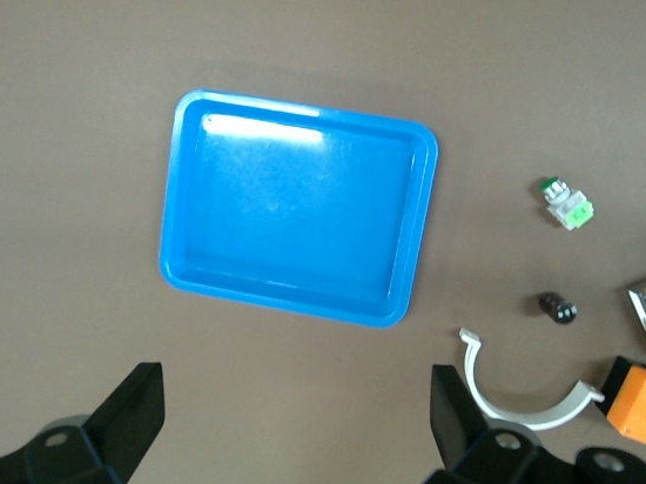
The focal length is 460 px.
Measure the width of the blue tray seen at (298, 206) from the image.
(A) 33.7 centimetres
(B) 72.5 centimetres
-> A
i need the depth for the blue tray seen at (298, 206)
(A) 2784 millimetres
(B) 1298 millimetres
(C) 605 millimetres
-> C
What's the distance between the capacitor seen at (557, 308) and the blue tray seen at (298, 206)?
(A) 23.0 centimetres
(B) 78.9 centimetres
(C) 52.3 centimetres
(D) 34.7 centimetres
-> D
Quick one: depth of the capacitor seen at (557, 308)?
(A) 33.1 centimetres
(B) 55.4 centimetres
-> B
